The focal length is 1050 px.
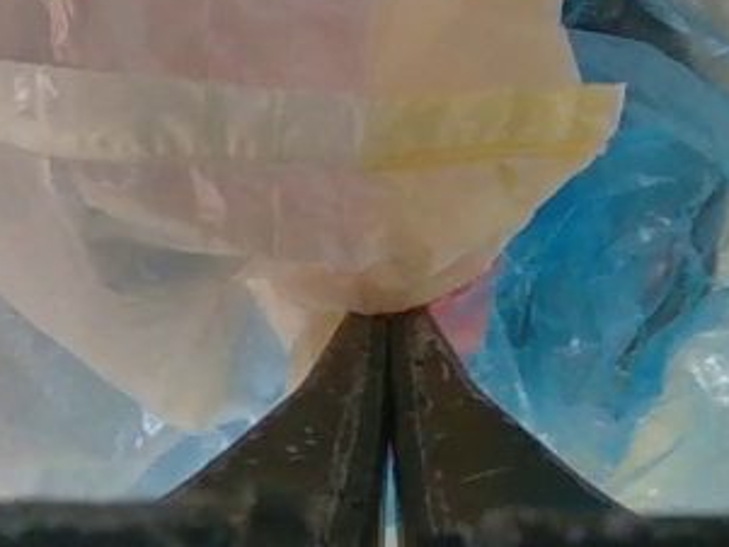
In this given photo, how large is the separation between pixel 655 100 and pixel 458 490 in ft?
0.423

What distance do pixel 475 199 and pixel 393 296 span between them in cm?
1.7

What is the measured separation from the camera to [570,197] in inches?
7.85

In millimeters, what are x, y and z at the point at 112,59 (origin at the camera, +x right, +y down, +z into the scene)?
(-34, -29, 139)

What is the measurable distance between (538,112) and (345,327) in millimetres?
41

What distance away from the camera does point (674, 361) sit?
20.8 centimetres

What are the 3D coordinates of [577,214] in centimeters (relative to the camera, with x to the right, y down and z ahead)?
(4.1, -1.2, 20.0)

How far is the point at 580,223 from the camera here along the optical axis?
20.0 centimetres

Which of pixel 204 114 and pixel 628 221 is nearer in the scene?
pixel 204 114

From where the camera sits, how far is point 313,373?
11.4cm

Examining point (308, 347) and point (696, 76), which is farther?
point (696, 76)

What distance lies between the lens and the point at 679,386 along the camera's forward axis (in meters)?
0.213

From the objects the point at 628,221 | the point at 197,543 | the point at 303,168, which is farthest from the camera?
the point at 628,221

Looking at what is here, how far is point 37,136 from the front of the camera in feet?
0.462

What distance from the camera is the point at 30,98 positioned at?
0.140 metres

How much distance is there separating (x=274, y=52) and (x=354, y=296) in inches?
1.35

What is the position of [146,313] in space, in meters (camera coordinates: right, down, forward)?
(-0.032, 0.006, 0.153)

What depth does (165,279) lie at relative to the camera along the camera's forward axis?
0.152 m

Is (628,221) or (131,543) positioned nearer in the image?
(131,543)

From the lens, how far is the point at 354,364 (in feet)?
0.379

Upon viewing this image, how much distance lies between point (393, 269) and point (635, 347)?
8.2cm

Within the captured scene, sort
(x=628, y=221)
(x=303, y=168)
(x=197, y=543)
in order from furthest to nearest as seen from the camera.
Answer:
(x=628, y=221)
(x=303, y=168)
(x=197, y=543)

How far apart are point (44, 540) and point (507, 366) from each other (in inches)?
6.67
